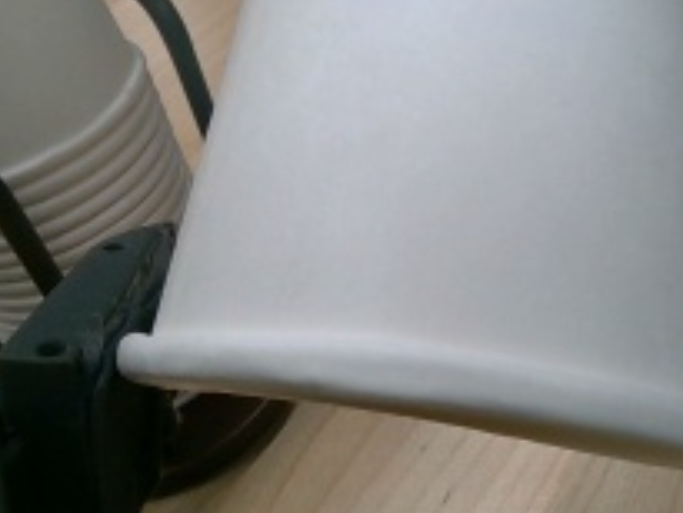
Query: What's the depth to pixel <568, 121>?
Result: About 67 millimeters from the camera.
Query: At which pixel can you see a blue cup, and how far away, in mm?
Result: This image doesn't seem to have a blue cup in it.
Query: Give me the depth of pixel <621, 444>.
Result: 62 millimeters.
